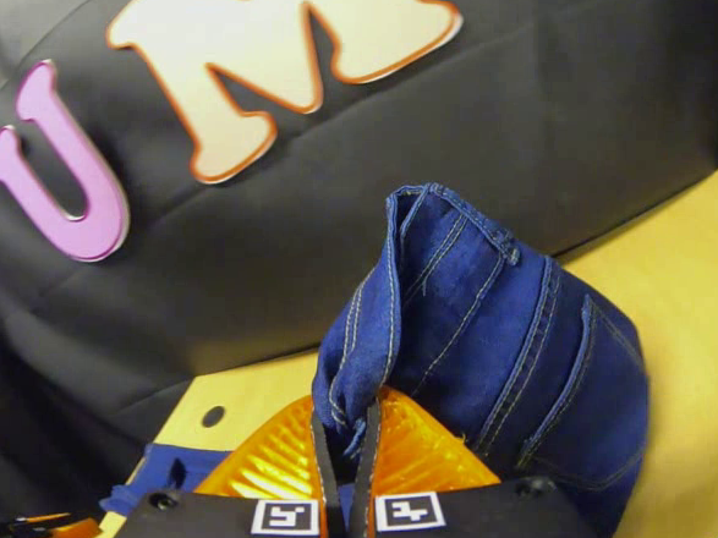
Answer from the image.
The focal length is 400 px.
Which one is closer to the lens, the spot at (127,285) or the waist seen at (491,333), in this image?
the waist seen at (491,333)
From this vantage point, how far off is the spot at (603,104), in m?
0.407 meters
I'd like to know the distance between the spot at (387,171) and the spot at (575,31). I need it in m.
0.342 meters
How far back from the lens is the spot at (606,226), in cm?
46.6 centimeters
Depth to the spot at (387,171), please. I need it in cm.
48.9 centimeters
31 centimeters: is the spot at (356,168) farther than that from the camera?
yes
